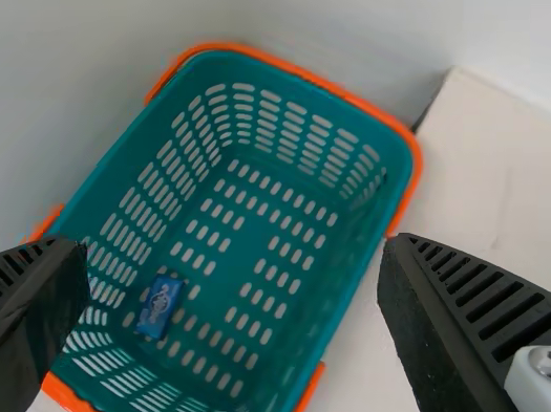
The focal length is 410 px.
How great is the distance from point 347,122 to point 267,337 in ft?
0.939

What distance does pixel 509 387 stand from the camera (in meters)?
0.065

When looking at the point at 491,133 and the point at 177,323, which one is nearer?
the point at 491,133

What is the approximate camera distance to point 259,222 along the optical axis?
1.900ft

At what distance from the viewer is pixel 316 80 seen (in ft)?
1.462

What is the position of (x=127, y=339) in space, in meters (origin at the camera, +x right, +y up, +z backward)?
(-0.190, -0.171, -0.514)

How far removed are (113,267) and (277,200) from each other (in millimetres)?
241

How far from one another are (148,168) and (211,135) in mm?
119

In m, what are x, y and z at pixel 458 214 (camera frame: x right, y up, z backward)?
(0.197, -0.009, -0.448)

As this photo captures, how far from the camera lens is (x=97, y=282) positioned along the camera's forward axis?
1.478 ft

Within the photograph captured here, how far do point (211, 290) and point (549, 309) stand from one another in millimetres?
493

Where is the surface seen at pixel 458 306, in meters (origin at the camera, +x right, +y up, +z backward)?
(0.039, -0.022, -0.088)

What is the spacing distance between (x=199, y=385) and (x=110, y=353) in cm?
11.8

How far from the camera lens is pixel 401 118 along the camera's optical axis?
2.059ft

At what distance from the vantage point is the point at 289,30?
0.600m

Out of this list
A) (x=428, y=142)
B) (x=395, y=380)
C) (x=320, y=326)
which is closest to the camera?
(x=320, y=326)

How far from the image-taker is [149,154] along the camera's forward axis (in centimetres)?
43.2

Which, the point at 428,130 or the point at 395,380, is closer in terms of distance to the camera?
the point at 395,380

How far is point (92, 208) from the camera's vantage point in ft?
1.276

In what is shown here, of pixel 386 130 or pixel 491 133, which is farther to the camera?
pixel 491 133

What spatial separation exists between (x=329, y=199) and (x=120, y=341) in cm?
33.6

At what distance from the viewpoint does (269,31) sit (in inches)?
24.47

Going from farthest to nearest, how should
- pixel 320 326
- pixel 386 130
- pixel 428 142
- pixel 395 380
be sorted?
pixel 428 142, pixel 386 130, pixel 395 380, pixel 320 326
